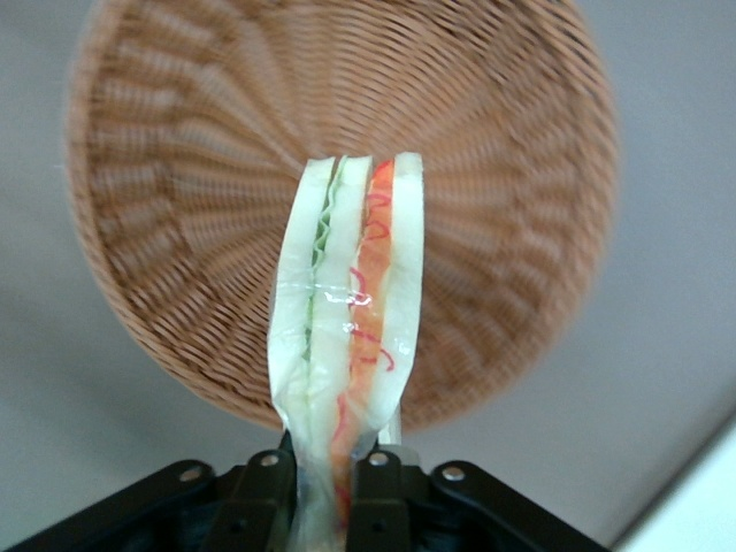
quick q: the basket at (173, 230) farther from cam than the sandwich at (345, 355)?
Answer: Yes.
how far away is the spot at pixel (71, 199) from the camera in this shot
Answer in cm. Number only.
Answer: 24.8
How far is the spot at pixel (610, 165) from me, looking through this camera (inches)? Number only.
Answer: 8.5
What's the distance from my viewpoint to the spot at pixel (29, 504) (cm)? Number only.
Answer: 38.5
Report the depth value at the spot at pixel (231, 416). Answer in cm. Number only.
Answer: 34.3
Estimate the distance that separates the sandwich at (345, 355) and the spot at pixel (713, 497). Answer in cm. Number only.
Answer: 35.0
